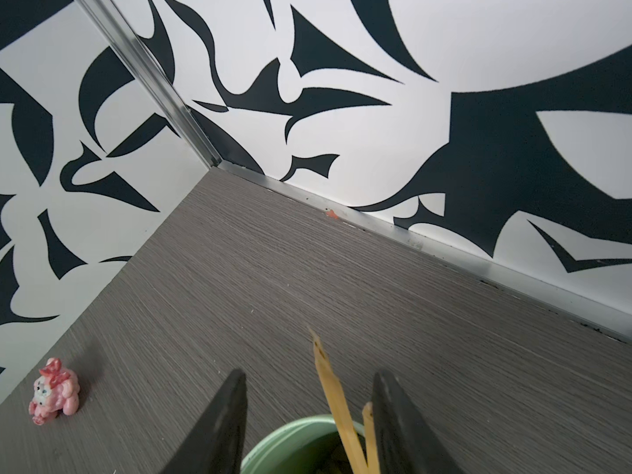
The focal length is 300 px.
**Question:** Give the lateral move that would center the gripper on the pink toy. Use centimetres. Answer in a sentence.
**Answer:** My estimate is 32.2 centimeters left.

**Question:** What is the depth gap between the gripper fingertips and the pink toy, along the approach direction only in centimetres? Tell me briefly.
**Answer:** About 17.2 centimeters, forward only.

